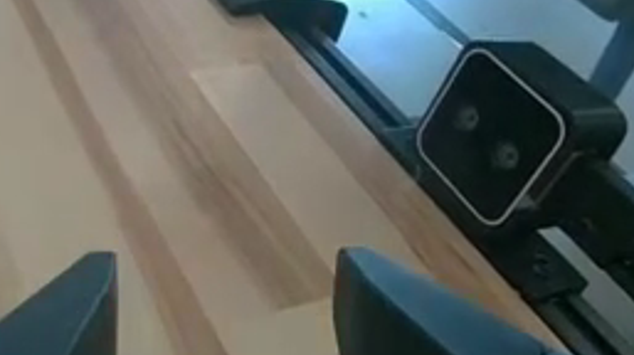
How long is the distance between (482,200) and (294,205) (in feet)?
0.189

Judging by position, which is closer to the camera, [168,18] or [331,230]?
[331,230]

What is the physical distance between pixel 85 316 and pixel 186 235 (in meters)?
0.150

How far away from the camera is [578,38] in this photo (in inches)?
90.79

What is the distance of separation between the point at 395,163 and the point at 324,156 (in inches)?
1.04

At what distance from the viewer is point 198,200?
0.795 feet

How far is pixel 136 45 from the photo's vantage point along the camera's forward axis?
0.974 ft

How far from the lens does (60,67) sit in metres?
0.273

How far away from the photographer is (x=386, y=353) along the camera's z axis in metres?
0.093

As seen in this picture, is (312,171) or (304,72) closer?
(312,171)

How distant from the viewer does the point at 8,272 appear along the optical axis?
0.198 m

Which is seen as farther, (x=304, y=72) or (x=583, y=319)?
(x=304, y=72)

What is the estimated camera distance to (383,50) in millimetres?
1958

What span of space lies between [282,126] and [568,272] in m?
0.102

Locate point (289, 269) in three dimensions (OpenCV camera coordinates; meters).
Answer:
(-0.009, 0.026, 0.233)

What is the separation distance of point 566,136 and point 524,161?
0.015m

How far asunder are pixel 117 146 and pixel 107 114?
0.016 m

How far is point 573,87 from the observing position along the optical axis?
0.824 feet

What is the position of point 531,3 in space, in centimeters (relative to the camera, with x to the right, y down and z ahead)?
(59.7, -50.0, 240.6)

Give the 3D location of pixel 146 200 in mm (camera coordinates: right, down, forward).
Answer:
(-51, 7, 235)

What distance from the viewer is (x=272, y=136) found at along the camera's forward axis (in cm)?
28.0
